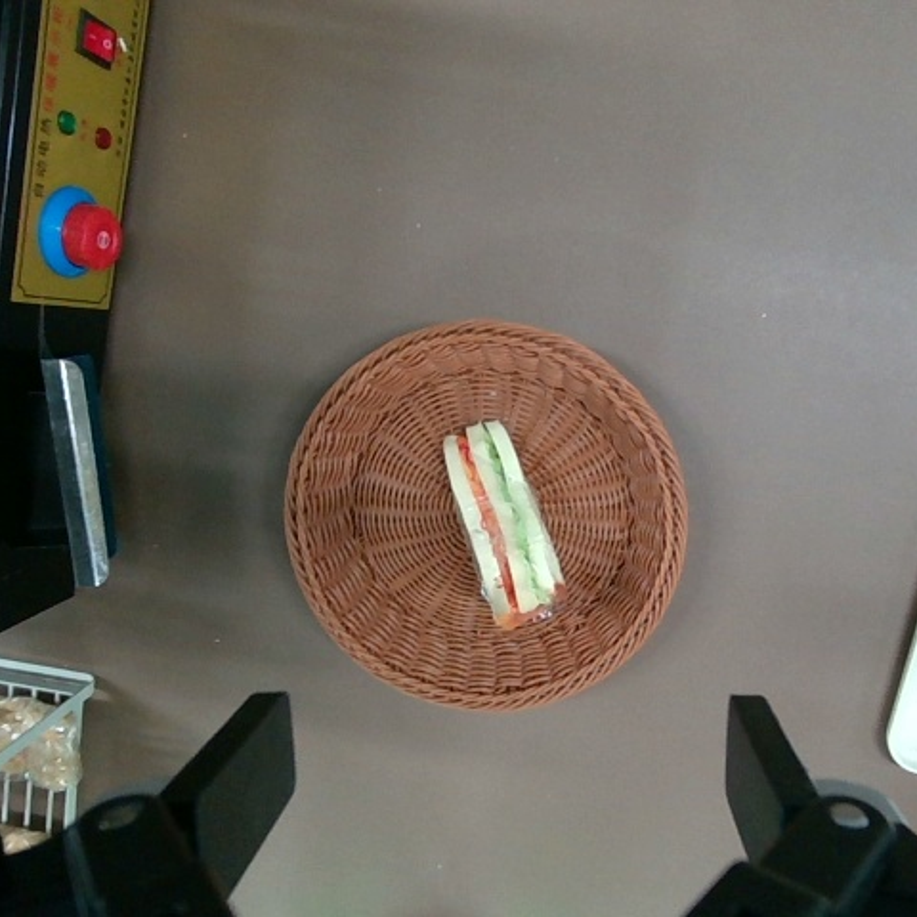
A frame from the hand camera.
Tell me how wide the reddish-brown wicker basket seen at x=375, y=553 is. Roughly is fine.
Around 12 inches, I'd say.
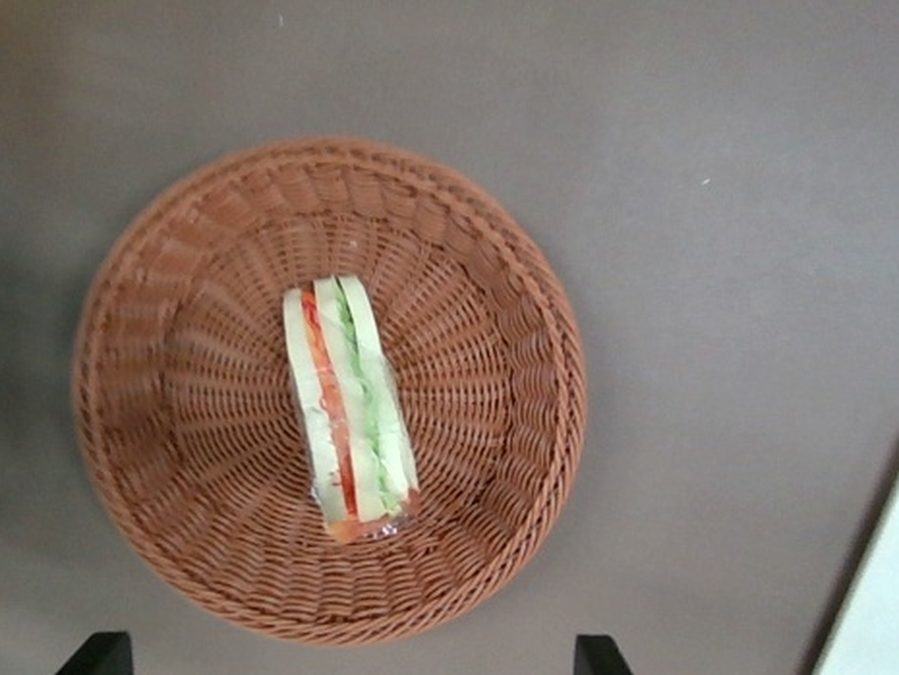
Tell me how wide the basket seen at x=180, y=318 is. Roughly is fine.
Around 11 inches, I'd say.
